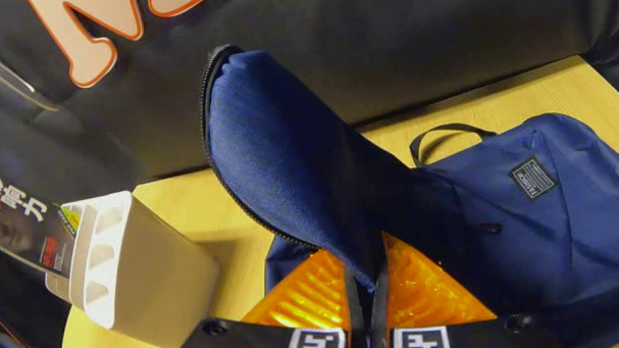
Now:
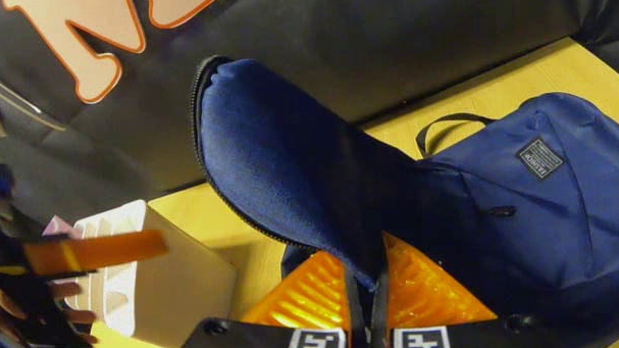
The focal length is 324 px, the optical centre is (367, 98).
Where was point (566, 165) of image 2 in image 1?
[557, 188]
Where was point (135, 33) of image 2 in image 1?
[133, 19]
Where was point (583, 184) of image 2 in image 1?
[572, 208]
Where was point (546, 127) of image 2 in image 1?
[541, 147]
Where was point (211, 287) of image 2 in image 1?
[193, 282]
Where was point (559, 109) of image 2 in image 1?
[556, 131]
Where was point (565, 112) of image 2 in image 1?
[562, 134]
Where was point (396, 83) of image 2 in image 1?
[396, 88]
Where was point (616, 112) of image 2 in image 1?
[617, 138]
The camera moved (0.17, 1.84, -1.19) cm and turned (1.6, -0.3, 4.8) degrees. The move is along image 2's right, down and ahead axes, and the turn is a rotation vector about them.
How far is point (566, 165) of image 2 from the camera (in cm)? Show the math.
Match in image 1: (557, 188)
Lens distortion: too large to triangulate
Estimated depth ≈ 26.4 cm
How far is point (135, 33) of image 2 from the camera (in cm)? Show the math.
Match in image 1: (133, 19)
Lens distortion: too large to triangulate
Estimated depth ≈ 35.3 cm
